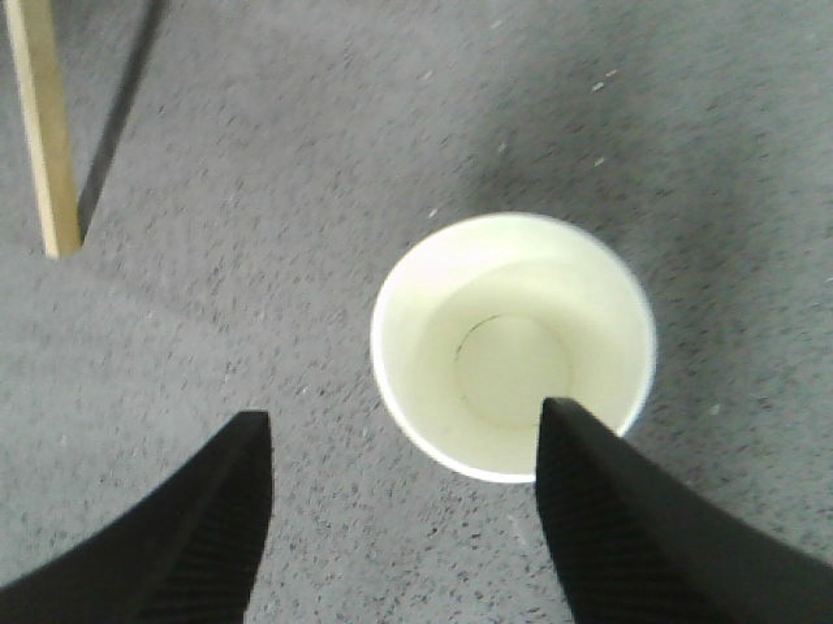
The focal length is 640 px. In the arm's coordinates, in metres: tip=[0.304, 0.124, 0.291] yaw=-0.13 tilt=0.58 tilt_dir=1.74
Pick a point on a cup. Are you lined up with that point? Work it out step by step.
Cup: pixel (510, 311)
Where the gripper would land: (474, 416)
Error right in the picture ≈ 0.018 m
Error up in the picture ≈ 0.052 m
Picture right, in the arm's axes = (cos(yaw), sin(yaw)) = (cos(-0.13), sin(-0.13)) = (0.992, -0.130)
Picture up, in the arm's axes = (-sin(yaw), cos(yaw)) = (0.130, 0.992)
Move = error right × picture right + error up × picture up = 0.018 × (0.992, -0.130) + 0.052 × (0.130, 0.992) = (0.025, 0.049) m
Target = tip + move = (0.304, 0.124) + (0.025, 0.049) = (0.329, 0.173) m
Length of the move = √(0.025² + 0.049²) = 0.055 m
Lined up (within 0.02 m)? 0.055 ≥ 0.02, so no
